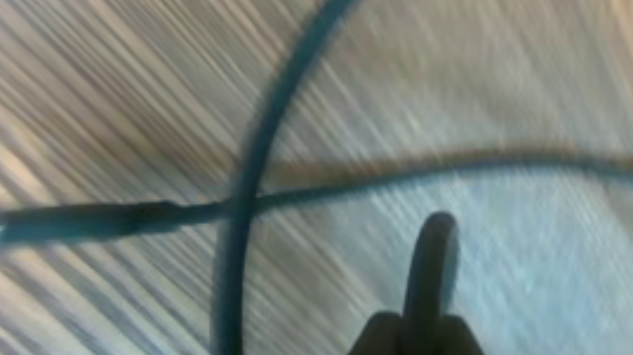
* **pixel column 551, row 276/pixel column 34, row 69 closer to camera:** pixel column 34, row 69
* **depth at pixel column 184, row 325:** 7.5 inches
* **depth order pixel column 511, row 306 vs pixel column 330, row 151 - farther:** pixel column 511, row 306
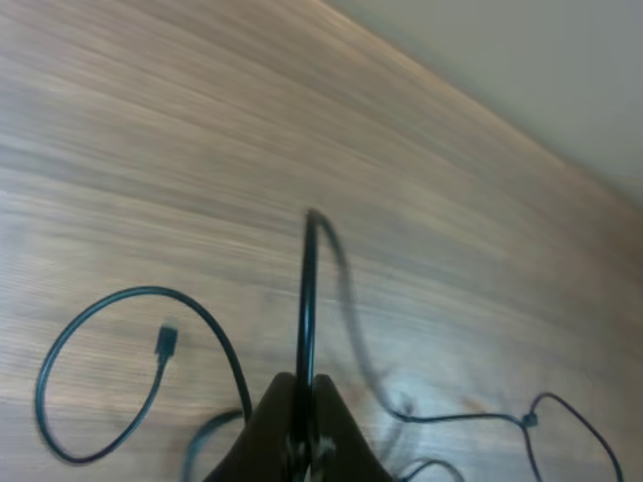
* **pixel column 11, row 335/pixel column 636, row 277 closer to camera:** pixel column 11, row 335
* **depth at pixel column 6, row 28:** 10.4 inches
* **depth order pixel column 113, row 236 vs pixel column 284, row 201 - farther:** pixel column 284, row 201
